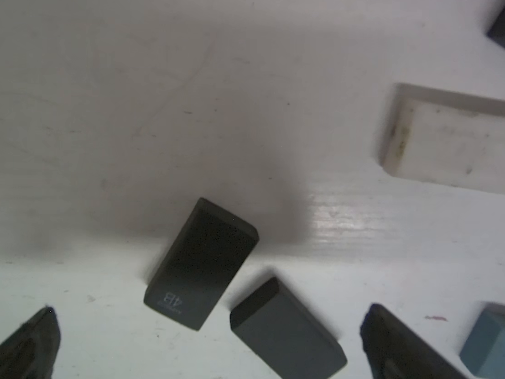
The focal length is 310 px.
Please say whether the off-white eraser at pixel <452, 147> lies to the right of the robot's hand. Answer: yes
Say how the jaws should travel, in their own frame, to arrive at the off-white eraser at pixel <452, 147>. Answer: Move 3.1 inches to the right, 1.7 inches up and 1.0 inches forward.
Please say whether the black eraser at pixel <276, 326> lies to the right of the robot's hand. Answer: yes
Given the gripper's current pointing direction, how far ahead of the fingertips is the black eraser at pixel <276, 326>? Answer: About 0.6 inches along the axis.
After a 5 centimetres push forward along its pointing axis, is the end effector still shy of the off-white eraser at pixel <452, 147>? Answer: no
